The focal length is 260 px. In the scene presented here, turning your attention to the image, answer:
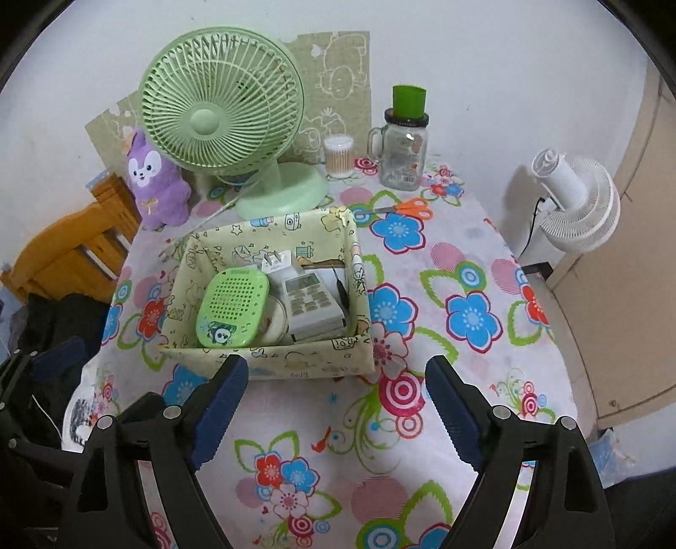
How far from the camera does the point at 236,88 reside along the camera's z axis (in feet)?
0.625

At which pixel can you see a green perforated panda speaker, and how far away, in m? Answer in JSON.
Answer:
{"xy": [233, 306], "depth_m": 0.238}

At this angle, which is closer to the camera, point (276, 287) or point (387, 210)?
point (276, 287)

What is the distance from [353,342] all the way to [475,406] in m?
0.122

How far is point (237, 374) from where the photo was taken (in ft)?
0.335

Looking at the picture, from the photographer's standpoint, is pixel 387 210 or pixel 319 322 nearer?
pixel 319 322

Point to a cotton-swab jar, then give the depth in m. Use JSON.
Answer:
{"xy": [338, 156], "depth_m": 0.429}

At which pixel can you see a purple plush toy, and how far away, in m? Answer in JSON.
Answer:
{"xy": [154, 182], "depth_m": 0.363}

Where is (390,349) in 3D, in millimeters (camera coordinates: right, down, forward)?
(62, 69, 286)

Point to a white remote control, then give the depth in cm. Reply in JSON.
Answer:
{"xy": [313, 306], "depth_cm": 21.6}

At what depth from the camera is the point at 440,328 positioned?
0.293m

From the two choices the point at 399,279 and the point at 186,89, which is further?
the point at 399,279

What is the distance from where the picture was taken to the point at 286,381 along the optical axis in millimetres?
275

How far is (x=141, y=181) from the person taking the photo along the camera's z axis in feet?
1.170

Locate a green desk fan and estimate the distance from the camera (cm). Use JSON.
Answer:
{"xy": [224, 118], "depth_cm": 21.7}

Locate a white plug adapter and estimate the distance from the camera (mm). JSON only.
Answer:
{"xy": [277, 264], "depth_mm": 298}

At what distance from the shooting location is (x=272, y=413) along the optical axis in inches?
10.08

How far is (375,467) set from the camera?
217 mm

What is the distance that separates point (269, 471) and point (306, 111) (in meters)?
0.567

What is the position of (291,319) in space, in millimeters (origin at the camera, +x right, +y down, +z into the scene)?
(-36, 25, 209)

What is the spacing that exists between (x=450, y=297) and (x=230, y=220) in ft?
1.254

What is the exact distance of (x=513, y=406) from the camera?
229 mm

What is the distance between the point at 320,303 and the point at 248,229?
0.131 m
